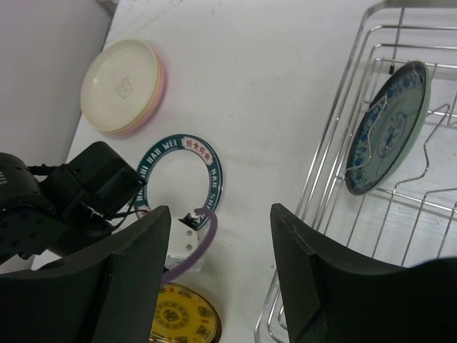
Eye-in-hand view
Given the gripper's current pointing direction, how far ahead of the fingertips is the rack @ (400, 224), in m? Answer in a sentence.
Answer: Measured along the approach axis, the fingertips are short of the rack @ (400, 224) by 0.091 m.
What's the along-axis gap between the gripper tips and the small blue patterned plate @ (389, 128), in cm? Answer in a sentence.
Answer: In the gripper's forward direction, the gap from the tips to the small blue patterned plate @ (389, 128) measures 13.9 cm.
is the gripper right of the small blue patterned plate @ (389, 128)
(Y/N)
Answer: N
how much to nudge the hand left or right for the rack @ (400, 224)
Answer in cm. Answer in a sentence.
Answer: The side offset from the fingertips to the rack @ (400, 224) works out to 21.7 cm to the right.
